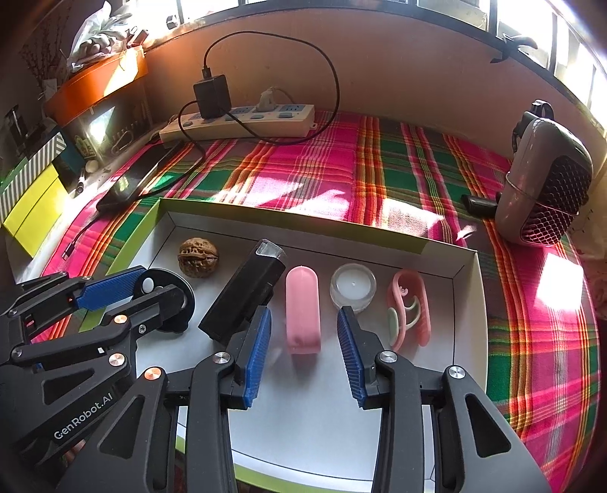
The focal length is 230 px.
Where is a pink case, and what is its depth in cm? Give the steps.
Location: (302, 309)
Edges: (301, 265), (304, 354)
Apparent size = √((304 - 301)² + (354 - 265)²) = 89 px
Physical size ≈ 4.9 cm
Depth = focal length × physical size / apparent size = 230 × 4.9 / 89 = 12.7 cm
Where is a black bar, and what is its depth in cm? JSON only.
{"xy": [247, 292], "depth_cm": 12.4}
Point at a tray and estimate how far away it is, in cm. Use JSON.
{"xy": [465, 273], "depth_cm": 12.8}
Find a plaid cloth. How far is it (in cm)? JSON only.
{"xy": [304, 171], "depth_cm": 23.3}
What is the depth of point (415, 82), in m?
0.262
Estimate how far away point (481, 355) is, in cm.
8.7
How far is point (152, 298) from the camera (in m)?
0.105
